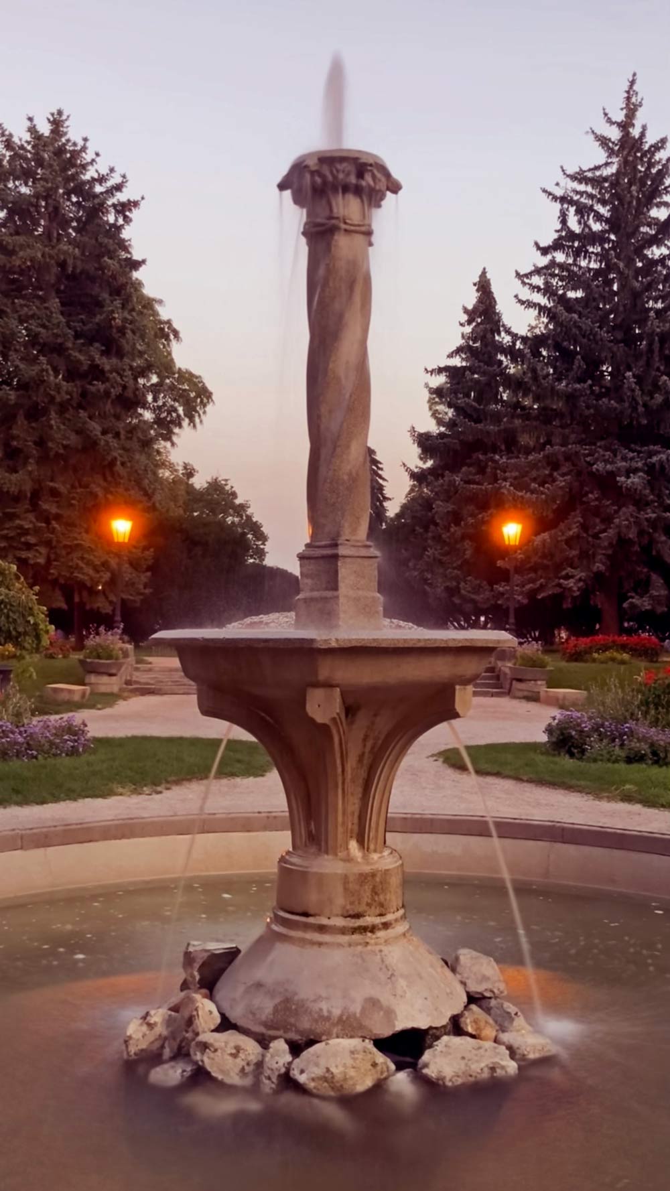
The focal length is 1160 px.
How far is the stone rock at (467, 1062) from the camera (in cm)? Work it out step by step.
Endpoints: (417, 1066), (509, 1053)
Real size ≈ 35.9 cm
Size in the image = sqrt((509 - 417)^2 + (1066 - 1053)^2) = 93 px
Depth = focal length * real size / size in the image = 1160 * 35.9 / 93 = 447.8 cm
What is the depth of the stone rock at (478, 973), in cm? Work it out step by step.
Endpoints: (462, 948), (494, 998)
Real size ≈ 26.4 cm
Size in the image = sqrt((494 - 462)^2 + (998 - 948)^2) = 59 px
Depth = focal length * real size / size in the image = 1160 * 26.4 / 59 = 519.1 cm
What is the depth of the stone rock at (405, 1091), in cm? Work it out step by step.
Endpoints: (406, 1069), (406, 1112)
Real size ≈ 16.1 cm
Size in the image = 1112 - 1069 = 43 px
Depth = focal length * real size / size in the image = 1160 * 16.1 / 43 = 434.3 cm
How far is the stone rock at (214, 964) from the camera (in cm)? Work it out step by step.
Endpoints: (183, 951), (240, 951)
Real size ≈ 25.7 cm
Size in the image = 240 - 183 = 57 px
Depth = focal length * real size / size in the image = 1160 * 25.7 / 57 = 523.0 cm
